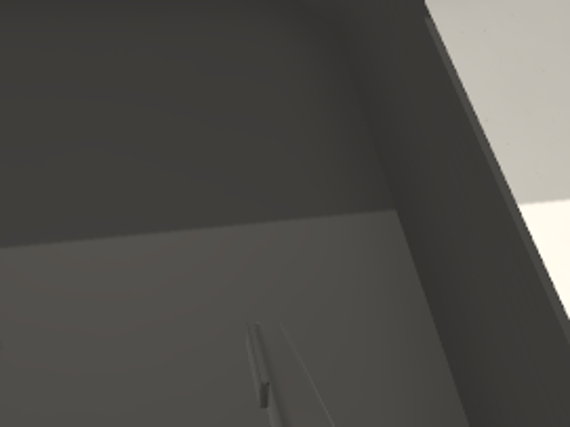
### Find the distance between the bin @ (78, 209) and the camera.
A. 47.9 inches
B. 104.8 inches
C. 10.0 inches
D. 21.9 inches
C. 10.0 inches

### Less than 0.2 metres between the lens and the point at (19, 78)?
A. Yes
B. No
B. No

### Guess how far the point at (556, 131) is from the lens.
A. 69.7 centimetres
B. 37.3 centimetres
B. 37.3 centimetres

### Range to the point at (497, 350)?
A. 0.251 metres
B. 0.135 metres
A. 0.251 metres

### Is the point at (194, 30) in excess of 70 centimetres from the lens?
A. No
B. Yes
A. No

